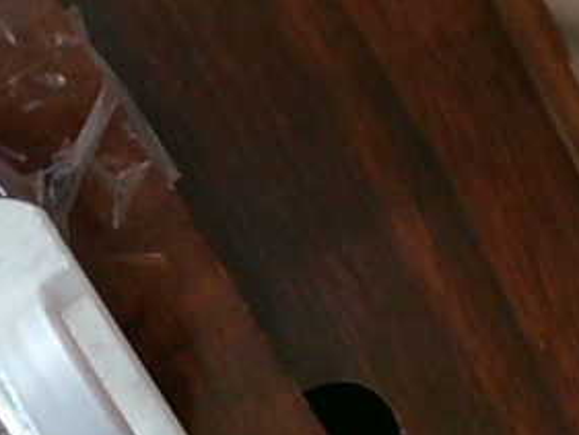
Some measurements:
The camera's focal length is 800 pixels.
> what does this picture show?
a close-up of dark, wood-grained surfaces with some clear plastic and part of a white object on the left.
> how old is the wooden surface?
i can't tell its age from a photo.
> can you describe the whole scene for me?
it's a close view of a dark reddish-brown wooden surface with visible grain. a pale white object pokes in at the lower left, with some clear, crinkled plastic above it. there's also a round black shape, maybe a hole, at the bottom edge.
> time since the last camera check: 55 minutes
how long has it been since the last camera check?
it's been 55 minutes.
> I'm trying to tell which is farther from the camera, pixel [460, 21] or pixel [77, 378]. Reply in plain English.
Pixel [460, 21], it's more distant.
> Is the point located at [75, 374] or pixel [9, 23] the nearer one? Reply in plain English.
The closer one is the point located at [75, 374].
